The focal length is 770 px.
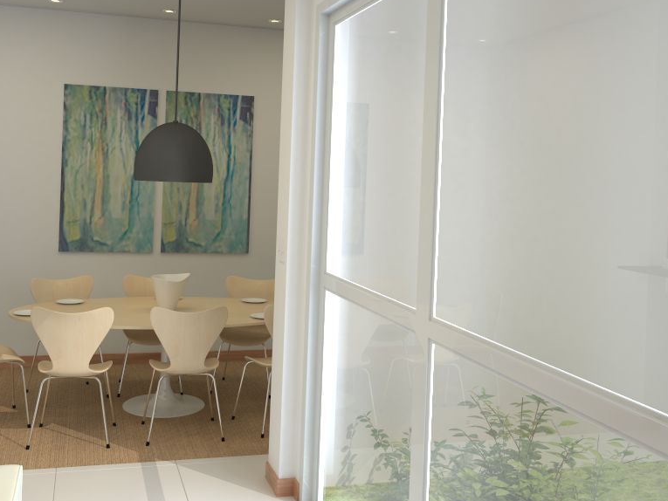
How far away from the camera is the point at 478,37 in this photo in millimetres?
2551

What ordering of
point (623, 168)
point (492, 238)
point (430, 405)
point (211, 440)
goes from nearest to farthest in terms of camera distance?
point (623, 168) < point (492, 238) < point (430, 405) < point (211, 440)

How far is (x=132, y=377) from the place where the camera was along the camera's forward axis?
6.72 meters

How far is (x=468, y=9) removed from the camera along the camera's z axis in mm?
2612

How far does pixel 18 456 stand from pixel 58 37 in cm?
370

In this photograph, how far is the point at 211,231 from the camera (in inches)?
286

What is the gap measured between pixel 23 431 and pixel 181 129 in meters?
2.35

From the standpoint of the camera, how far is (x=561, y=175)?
83.6 inches

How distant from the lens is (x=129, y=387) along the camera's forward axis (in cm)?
642

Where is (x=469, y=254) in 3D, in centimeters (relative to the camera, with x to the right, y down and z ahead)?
(45, 1, 262)

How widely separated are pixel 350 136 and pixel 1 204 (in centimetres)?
418

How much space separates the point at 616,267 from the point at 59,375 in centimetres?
398

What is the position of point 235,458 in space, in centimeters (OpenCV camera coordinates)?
(-62, 129, 494)

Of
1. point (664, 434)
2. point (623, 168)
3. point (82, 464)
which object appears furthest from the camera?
point (82, 464)

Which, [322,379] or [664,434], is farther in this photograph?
[322,379]

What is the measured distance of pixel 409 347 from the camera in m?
3.10

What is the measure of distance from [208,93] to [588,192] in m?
5.57

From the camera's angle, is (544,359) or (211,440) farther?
(211,440)

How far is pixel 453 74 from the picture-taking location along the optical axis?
8.93 ft

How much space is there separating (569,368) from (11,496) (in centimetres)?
172

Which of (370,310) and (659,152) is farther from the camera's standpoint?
(370,310)

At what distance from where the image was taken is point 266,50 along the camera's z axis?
7.26m

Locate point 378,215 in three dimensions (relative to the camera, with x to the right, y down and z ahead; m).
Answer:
(0.20, -0.16, 3.41)
